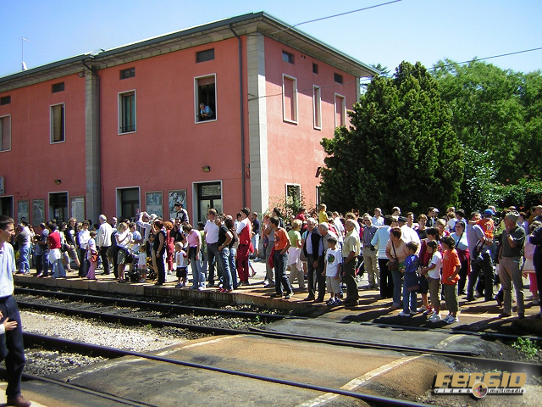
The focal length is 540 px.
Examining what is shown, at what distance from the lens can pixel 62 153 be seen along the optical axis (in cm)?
2716

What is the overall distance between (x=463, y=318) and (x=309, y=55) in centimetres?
1715

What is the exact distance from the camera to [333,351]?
793cm

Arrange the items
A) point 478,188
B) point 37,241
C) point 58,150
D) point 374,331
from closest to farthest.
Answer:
point 374,331, point 37,241, point 478,188, point 58,150

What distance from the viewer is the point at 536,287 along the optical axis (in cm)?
1041

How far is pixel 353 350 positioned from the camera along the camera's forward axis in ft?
26.2

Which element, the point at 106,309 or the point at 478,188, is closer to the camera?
the point at 106,309

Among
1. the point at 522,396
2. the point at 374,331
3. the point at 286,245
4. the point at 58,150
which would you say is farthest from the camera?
the point at 58,150

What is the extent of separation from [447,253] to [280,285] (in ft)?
14.0

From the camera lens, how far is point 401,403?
554cm

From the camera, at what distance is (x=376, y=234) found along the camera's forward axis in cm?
1184

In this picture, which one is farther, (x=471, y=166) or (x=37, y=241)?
(x=471, y=166)

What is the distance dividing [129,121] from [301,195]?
8.81 metres

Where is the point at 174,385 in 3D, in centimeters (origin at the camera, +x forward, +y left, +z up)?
(643, 115, -216)

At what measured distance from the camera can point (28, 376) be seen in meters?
7.24

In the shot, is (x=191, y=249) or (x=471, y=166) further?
(x=471, y=166)

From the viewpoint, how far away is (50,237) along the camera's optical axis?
55.6 ft

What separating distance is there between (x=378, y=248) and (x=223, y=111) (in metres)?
12.0

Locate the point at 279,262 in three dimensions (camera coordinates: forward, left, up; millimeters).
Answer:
(11953, -197, -1301)

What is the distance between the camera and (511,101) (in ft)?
117

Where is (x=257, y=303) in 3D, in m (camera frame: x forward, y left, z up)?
(12.39, 0.30, -2.30)

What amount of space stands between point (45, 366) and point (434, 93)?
63.3 ft

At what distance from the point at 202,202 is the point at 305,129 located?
556 cm
